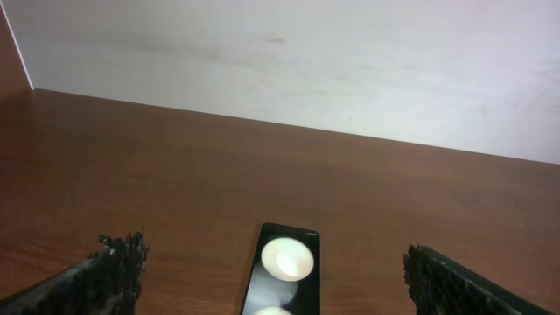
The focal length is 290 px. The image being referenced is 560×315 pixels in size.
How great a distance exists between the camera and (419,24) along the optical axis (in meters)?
0.51

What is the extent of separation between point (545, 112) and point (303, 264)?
0.62 metres

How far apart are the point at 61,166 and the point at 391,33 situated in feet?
1.91

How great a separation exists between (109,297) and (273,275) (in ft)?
0.72

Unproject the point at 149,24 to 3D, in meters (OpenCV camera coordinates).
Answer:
(-0.251, -0.256, 0.539)

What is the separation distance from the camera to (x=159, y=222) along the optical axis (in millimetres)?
333

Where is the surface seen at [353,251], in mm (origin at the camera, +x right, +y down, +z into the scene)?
(85, 109, 332)

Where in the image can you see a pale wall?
(289, 61)

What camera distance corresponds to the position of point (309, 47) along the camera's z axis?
54.4 centimetres

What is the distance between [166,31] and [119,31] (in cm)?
9.5

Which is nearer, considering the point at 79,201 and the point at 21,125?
the point at 79,201

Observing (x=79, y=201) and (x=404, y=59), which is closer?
(x=79, y=201)

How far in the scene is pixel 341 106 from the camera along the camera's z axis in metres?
0.60

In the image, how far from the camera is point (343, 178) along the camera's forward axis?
1.535 ft

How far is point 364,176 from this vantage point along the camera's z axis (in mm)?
482

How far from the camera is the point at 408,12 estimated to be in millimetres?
505

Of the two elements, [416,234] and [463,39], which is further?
[463,39]

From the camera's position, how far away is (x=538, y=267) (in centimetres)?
34.8
